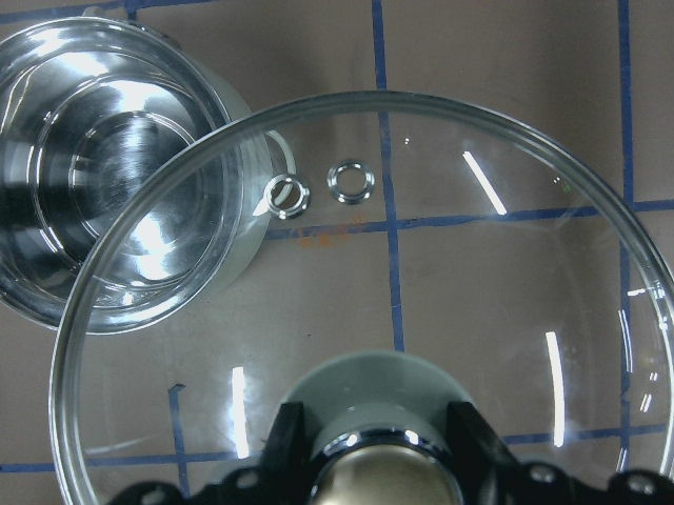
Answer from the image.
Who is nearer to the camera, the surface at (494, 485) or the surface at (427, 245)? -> The surface at (494, 485).
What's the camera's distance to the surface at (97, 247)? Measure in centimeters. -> 20.5 centimeters.
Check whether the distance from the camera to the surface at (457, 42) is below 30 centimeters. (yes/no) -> No.
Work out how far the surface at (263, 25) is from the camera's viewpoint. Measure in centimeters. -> 47.6 centimeters.
